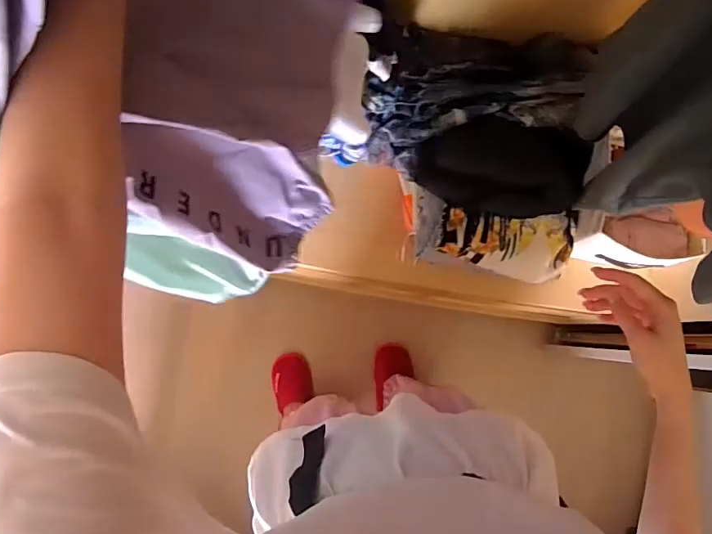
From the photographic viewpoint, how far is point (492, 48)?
896 mm

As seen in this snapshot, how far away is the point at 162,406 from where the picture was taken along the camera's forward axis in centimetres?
122.7

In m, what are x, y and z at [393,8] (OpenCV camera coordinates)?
(0.068, -0.477, 0.850)

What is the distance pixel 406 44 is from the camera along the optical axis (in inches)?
34.05

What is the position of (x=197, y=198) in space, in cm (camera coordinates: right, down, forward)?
(-11.6, -4.8, 35.6)

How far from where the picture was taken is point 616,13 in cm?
71.6

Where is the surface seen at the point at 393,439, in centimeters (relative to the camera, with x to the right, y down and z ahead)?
(3.7, 17.4, 49.0)

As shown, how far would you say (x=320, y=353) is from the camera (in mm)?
1469

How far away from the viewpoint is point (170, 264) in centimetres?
48.7

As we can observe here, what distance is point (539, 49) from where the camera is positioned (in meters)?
0.866

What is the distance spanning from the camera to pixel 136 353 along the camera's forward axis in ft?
4.062

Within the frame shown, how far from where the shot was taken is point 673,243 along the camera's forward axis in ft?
2.575
